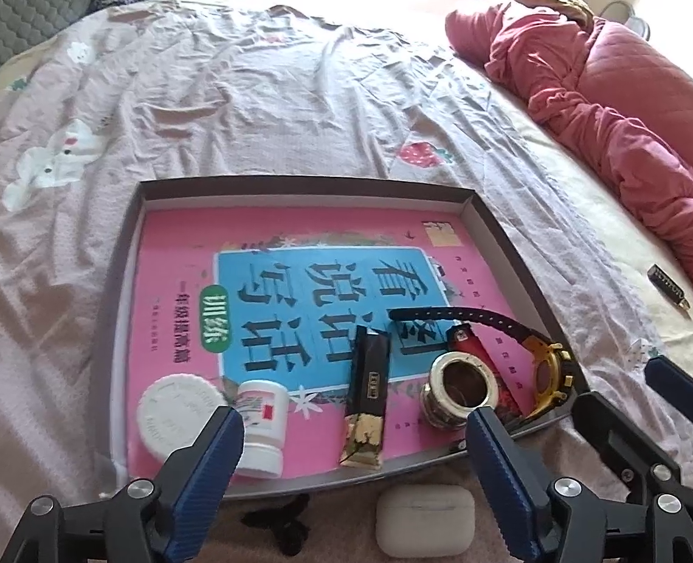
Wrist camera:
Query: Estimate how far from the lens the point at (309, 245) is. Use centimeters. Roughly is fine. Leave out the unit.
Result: 29
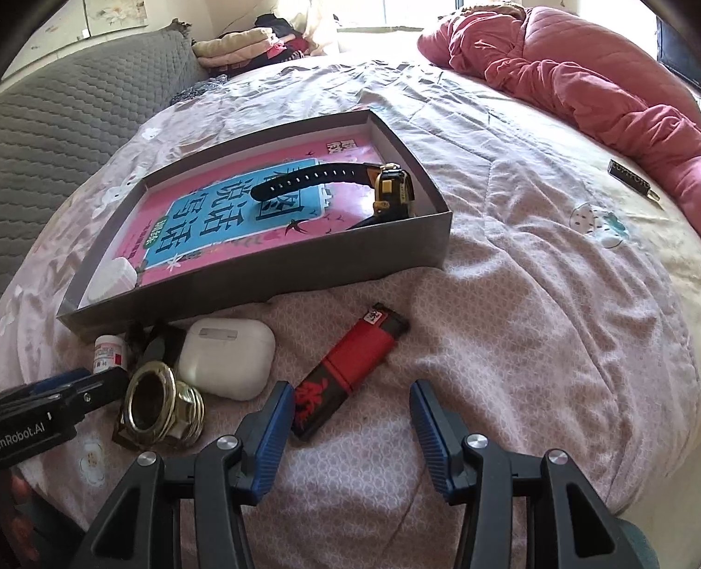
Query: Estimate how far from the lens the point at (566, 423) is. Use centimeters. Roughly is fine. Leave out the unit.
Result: 10
